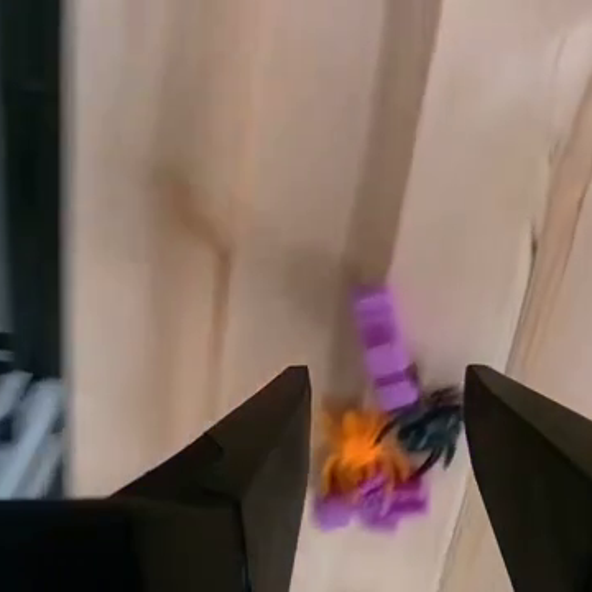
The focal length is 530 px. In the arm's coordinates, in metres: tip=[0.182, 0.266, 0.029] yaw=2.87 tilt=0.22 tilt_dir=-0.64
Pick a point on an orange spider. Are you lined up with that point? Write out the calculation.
Orange spider: at (364, 457)
Where the gripper would land: (410, 331)
Error right in the image: about -0.011 m
Error up in the image: about -0.035 m
Image right, in the arm's axes = (cos(yaw), sin(yaw)) = (cos(2.87), sin(2.87)) = (-0.963, 0.268)
Image up, in the arm's axes = (-sin(yaw), cos(yaw)) = (-0.268, -0.963)
Move = error right * image right + error up * image up = -0.011 * (-0.963, 0.268) + (-0.035) * (-0.268, -0.963) = (0.020, 0.031) m
New position = tip + move = (0.182, 0.266) + (0.020, 0.031) = (0.202, 0.297) m
Distance to move = sqrt(0.020^2 + 0.031^2) = 0.037 m
Lined up (within 0.02 m)? 0.037 >= 0.02, so no
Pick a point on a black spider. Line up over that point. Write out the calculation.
Black spider: at (426, 425)
Where the gripper would land: (410, 331)
Error right in the image: about 0.005 m
Error up in the image: about -0.026 m
Image right, in the arm's axes = (cos(yaw), sin(yaw)) = (cos(2.87), sin(2.87)) = (-0.963, 0.268)
Image up, in the arm's axes = (-sin(yaw), cos(yaw)) = (-0.268, -0.963)
Move = error right * image right + error up * image up = 0.005 * (-0.963, 0.268) + (-0.026) * (-0.268, -0.963) = (0.002, 0.026) m
New position = tip + move = (0.182, 0.266) + (0.002, 0.026) = (0.184, 0.292) m
Distance to move = sqrt(0.002^2 + 0.026^2) = 0.026 m
Lined up to begin with (within 0.02 m)? 0.026 >= 0.02, so no
